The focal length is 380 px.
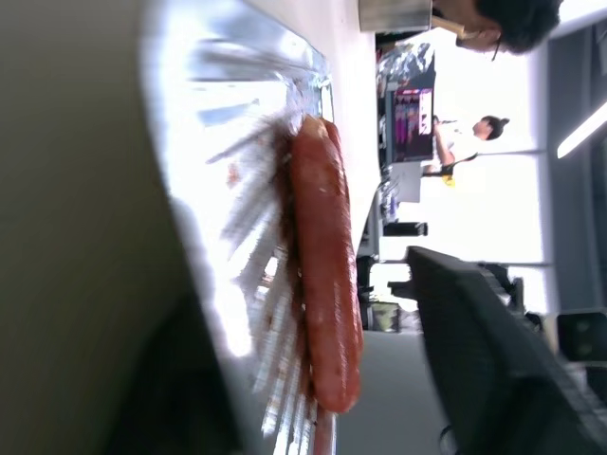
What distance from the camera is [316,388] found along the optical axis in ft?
0.42

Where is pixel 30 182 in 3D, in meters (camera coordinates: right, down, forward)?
(-0.045, -0.008, 0.061)

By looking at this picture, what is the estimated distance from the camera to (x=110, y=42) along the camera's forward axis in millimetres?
72

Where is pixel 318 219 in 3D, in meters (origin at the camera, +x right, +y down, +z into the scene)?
(0.005, -0.003, 0.123)

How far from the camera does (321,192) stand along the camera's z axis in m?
0.12

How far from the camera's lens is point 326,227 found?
123mm

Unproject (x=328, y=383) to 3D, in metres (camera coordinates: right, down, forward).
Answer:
(0.009, 0.053, 0.127)

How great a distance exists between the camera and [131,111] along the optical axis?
0.08m

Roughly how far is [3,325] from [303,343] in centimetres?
9.2

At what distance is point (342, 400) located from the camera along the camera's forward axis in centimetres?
12.8

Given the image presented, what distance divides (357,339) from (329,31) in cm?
21.6

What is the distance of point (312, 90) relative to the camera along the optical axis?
0.18 m

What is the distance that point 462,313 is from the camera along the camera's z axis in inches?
2.81

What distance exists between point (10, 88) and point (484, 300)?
3.48 inches

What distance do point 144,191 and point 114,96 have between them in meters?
0.02

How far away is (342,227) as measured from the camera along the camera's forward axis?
12.3 centimetres

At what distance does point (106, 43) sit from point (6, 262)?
45 millimetres
